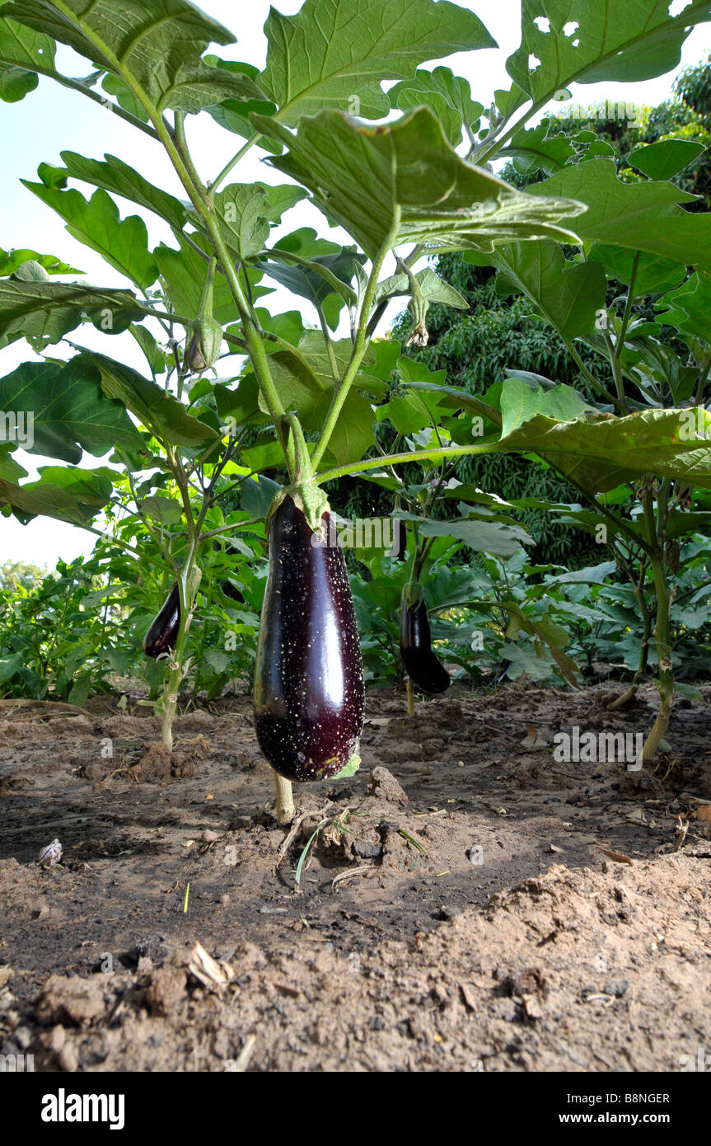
<question>Please report the distance between the lens and the thick stem at (658, 635).
A. 543 millimeters
B. 1026 millimeters
C. 287 millimeters</question>
<answer>B</answer>
<question>depth of point (544, 908)
A. 5277 millimeters
B. 651 millimeters
C. 2627 millimeters
D. 1308 millimeters</question>
<answer>B</answer>
<question>What distance is there between the ripe eggplant at (307, 651) and point (544, 908)?
A. 243 millimeters
B. 117 millimeters</question>
<answer>A</answer>
<question>Of the ripe eggplant at (307, 651) and point (547, 65), which one is farther from the camera?
A. the ripe eggplant at (307, 651)
B. point (547, 65)</question>
<answer>B</answer>
<question>Between point (339, 669) and the thick stem at (658, 635), what's the distance?
A. 240 millimeters
B. 504 millimeters
C. 1060 millimeters
D. 2227 millimeters</question>
<answer>B</answer>
<question>What's the depth to point (329, 709)?
A. 1620 millimeters
B. 648 millimeters
C. 1025 millimeters</question>
<answer>B</answer>
